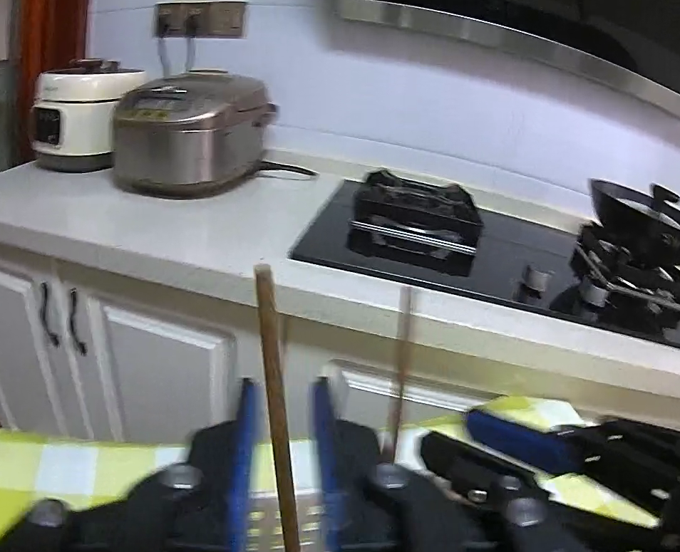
What's the z-distance of the metal rice cooker near (192, 137) from the camera (m)?
~0.680 m.

What's the z-distance of the pale kitchen worktop near (160, 216) from the camera (m)?
~0.651 m.

What's the z-distance of point (336, 125) from the camera (m)?
~1.007 m.

What's the z-distance of the dark pan near (651, 223) from the camera (m)?
~0.602 m.

